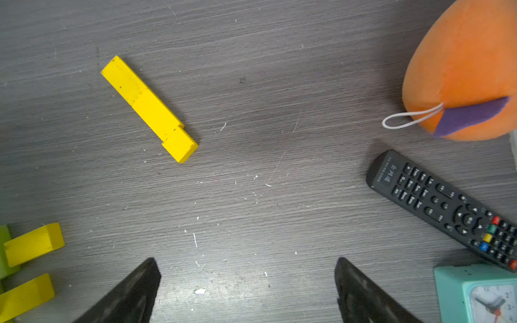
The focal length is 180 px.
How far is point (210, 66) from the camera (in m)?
0.237
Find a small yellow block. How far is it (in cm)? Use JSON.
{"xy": [42, 240], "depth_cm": 22.3}
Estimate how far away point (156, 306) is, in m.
0.221
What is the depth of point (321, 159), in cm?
21.8
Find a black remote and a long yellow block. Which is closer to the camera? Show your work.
Black remote: at (397, 178), depth ~ 19.0 cm
Long yellow block: at (153, 111), depth ~ 22.3 cm
Comparison: 19.0 < 22.3
Answer: black remote
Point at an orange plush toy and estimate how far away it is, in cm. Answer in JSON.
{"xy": [462, 69], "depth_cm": 13.9}
